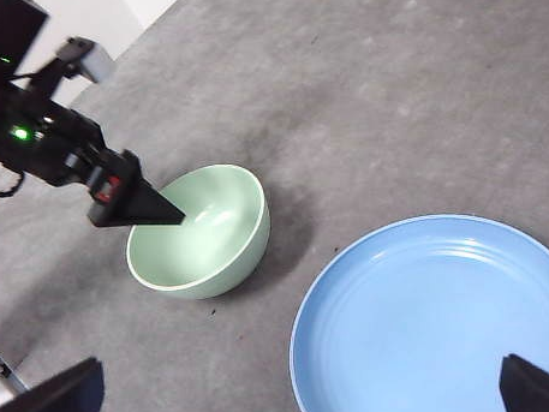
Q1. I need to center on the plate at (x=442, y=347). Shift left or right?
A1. Right

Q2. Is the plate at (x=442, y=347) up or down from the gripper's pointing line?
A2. Down

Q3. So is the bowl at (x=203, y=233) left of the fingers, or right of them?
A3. Left

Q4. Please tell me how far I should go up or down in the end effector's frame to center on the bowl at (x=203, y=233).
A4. Down: 11.0 cm

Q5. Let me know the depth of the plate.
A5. Around 37.7 cm

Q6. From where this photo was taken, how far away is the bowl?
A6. Around 52.7 cm

